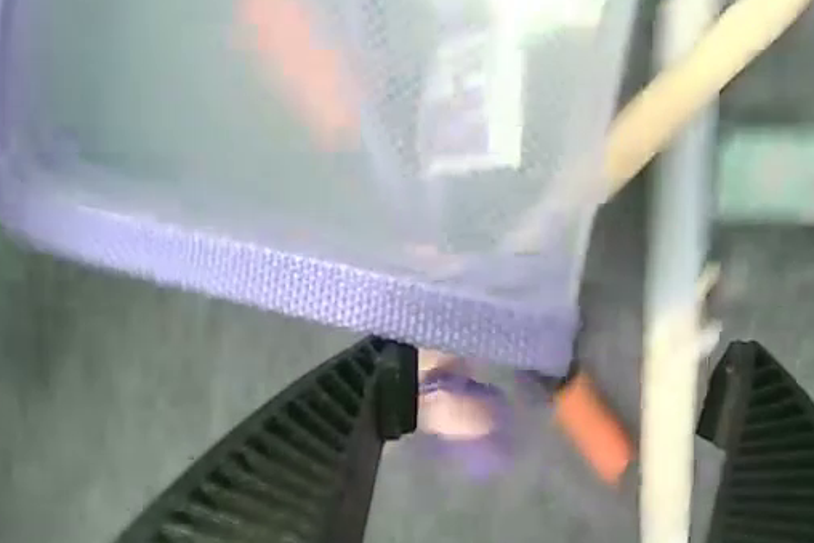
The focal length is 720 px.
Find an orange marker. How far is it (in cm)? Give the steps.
Pixel: (593, 431)
Edges: (564, 385), (623, 471)
Size in pixels = sqrt((623 - 564)^2 + (471 - 385)^2) = 104 px
Real size: about 2.6 cm
Distance = focal length * real size / size in pixels = 720 * 2.6 / 104 = 18.0 cm
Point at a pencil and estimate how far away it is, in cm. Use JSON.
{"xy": [720, 37], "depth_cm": 14.5}
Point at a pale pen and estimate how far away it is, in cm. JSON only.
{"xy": [673, 324], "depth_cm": 16.2}
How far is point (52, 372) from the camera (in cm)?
17.9
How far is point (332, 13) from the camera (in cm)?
15.3
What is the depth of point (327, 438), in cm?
9.9
